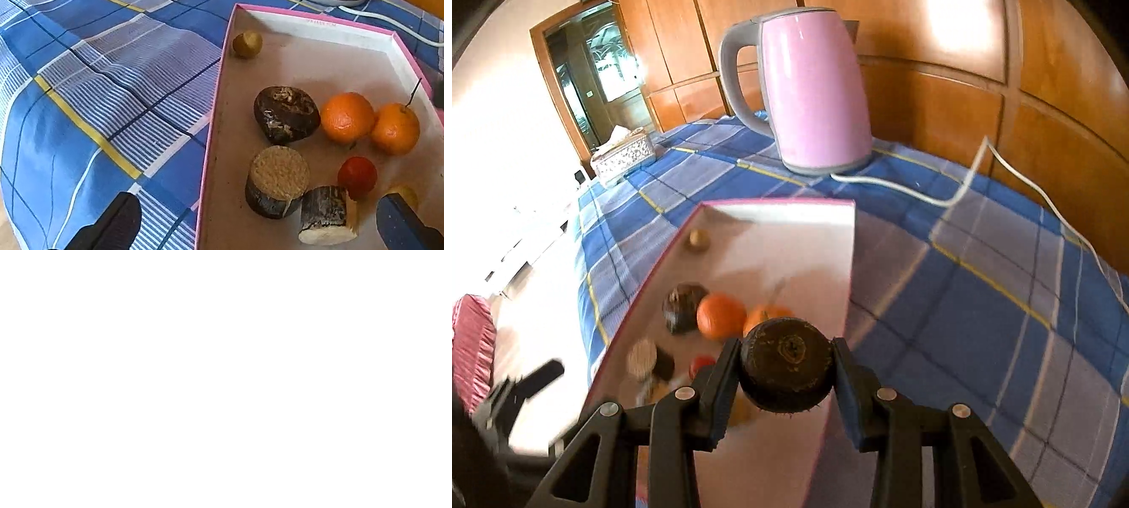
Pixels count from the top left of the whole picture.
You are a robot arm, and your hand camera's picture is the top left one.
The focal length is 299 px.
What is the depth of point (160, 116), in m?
0.22
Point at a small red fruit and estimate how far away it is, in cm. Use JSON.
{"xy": [357, 176], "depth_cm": 17.5}
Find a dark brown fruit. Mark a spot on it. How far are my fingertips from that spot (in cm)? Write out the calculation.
Where the fingertips would meet: at (257, 185), depth ≈ 13.1 cm
Dark brown fruit: at (286, 114), depth ≈ 20.2 cm
Forward = object depth - fingertip depth = 20.2 - 13.1 = 7.1 cm
Right of the fingertips ≈ 1.9 cm
Down from the fingertips ≈ -3.1 cm
Total distance = √(forward² + right² + down²) = √(7.1² + 1.9² + (-3.1)²) = 8.0 cm
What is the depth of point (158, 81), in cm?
24.1
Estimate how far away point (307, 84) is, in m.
0.27
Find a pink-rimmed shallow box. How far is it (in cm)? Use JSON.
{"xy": [217, 105], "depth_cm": 20.0}
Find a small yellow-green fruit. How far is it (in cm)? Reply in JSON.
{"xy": [246, 45], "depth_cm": 26.4}
